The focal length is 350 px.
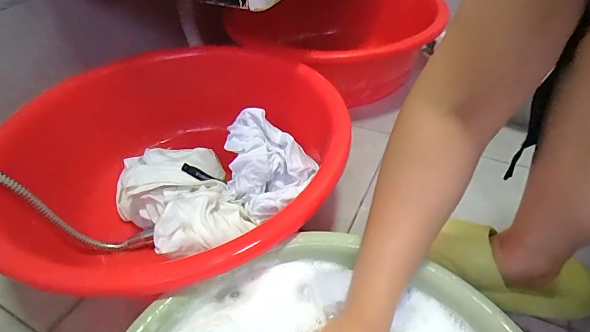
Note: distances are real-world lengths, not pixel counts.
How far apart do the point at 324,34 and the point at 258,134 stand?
629 mm

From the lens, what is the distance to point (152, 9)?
0.72 metres

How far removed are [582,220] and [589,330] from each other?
0.21m

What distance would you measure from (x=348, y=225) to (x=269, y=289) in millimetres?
243

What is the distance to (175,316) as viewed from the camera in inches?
13.31

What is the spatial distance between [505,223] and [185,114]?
0.63 meters

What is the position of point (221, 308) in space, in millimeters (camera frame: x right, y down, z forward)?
(-74, 143, 352)

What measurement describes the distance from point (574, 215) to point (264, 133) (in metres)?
0.37

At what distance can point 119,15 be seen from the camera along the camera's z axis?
714 millimetres

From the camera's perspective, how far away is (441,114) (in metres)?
0.27

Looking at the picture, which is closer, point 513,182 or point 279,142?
point 279,142

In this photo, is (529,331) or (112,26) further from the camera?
(112,26)

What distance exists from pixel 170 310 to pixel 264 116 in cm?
28.0

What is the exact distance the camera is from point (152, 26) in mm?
805

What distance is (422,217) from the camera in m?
0.29

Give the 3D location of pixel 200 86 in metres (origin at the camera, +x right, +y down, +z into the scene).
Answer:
(-0.189, -0.159, 0.695)

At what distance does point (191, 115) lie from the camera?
2.408ft

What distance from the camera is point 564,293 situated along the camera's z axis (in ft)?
1.41

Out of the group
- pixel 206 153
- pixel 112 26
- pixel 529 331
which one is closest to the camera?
pixel 529 331

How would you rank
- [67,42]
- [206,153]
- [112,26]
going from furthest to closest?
[112,26] > [67,42] > [206,153]

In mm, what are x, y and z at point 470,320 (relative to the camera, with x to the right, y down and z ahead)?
(166, 146, 330)

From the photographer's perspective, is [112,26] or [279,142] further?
[112,26]

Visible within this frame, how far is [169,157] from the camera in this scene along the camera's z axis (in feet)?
1.70
